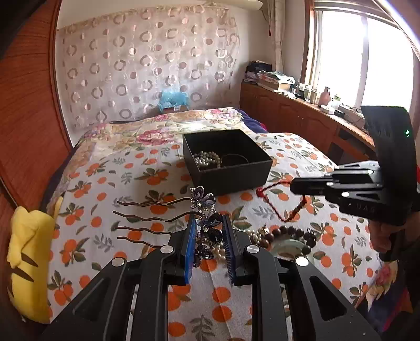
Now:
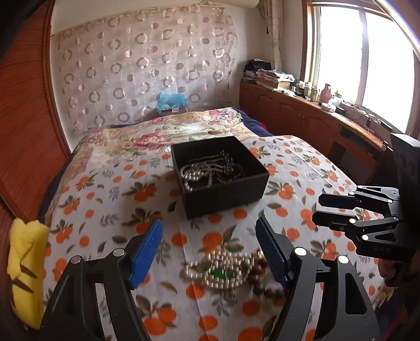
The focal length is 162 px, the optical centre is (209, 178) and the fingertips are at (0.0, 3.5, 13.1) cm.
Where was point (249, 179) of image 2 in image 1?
[255, 164]
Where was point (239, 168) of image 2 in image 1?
[243, 158]
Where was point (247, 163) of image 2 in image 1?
[251, 154]
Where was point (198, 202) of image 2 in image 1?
[212, 182]
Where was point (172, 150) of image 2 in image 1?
[184, 139]
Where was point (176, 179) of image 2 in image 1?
[187, 166]
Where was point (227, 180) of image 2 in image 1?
[233, 168]
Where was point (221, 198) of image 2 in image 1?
[230, 181]
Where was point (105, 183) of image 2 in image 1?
[117, 169]
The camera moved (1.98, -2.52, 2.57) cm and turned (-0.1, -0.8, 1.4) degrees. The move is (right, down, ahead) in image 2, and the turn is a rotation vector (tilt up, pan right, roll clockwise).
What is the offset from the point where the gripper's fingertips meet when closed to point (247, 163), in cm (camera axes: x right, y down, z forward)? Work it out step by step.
Match in image 1: (251, 154)
Lens distortion: too large to triangulate
Estimated depth ≈ 27.5 cm
Right of the camera ≈ 6.6 cm
Down from the camera ≈ -2.7 cm
From the fingertips = (right, down, depth) - fingertips = (6.6, -2.7, 27.5) - (0.0, 3.5, 13.1) = (6.6, -6.2, 14.4) cm
Between the fingers? no
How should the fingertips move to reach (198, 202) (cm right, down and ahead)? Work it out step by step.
Match in image 1: (212, 182)
Lens distortion: small
Without the rotation = (212, 182) rotated by (0.1, 0.8, -1.4) degrees = (214, 182)
Shift in y = 182 - 202 = -20 px
Pixels from centre = 182 - 178 = 4 px
Depth = (focal length * move down - pixels from centre * move ahead) / shift = (162 * (-2.52) - 4 * 2.57) / (-20) = (-408.24 - 10.28) / (-20) = -418.52 / (-20) = 20.9 cm
Right of the camera = (x - centre x) * depth / focal length = (198 - 209) * 20.9 / 162 = -1.4 cm
Down from the camera = (y - centre y) * depth / focal length = (202 - 178) * 20.9 / 162 = 3.1 cm
From the fingertips = (right, down, depth) - fingertips = (-1.4, 3.1, 20.9) - (0.0, 3.5, 13.1) = (-1.4, -0.4, 7.8) cm
Between the fingers? no
